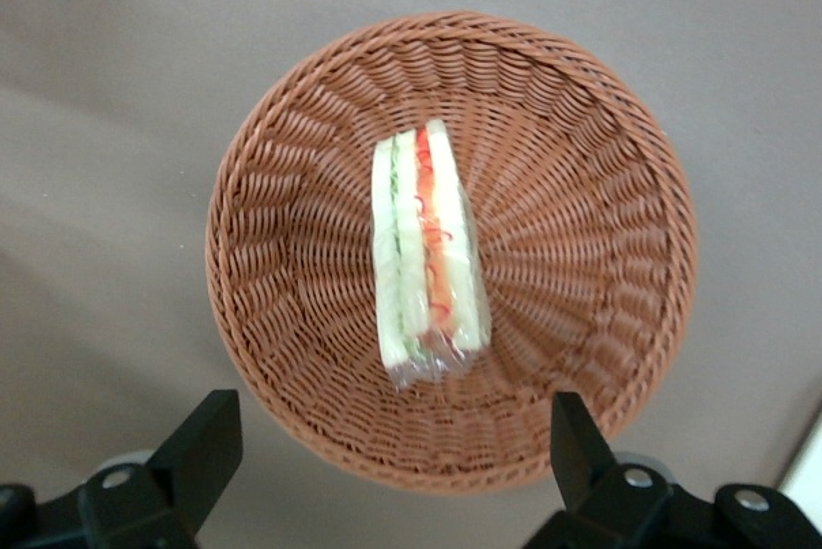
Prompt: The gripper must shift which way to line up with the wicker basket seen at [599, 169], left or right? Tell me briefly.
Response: Looks like right.

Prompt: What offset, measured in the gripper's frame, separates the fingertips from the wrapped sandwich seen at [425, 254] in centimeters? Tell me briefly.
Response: Move the gripper 0.6 centimeters right, 2.5 centimeters up and 10.1 centimeters forward.

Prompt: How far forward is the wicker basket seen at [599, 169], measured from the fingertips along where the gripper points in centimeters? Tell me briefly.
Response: Looks like 18.6 centimeters.

